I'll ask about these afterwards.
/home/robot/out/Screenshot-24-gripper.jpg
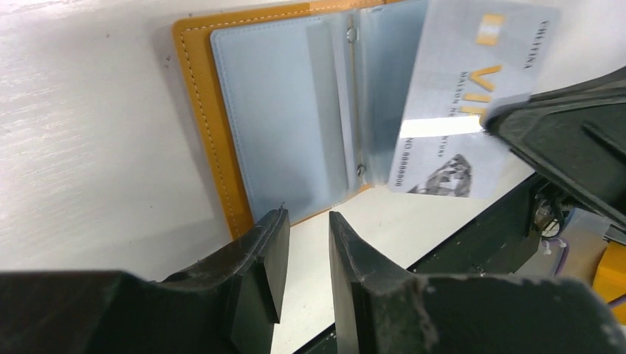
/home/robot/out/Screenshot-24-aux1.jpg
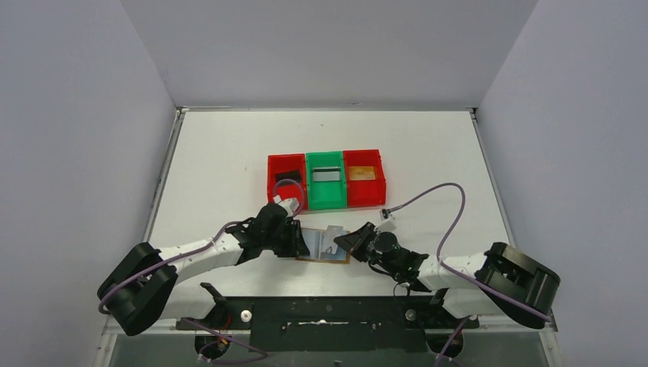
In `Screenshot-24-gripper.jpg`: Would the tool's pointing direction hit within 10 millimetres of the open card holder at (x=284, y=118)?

No.

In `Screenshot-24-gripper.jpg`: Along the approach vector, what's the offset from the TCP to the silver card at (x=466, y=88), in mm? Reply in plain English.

The remaining forward travel before the fingers are even with the silver card at (x=466, y=88) is 30 millimetres.

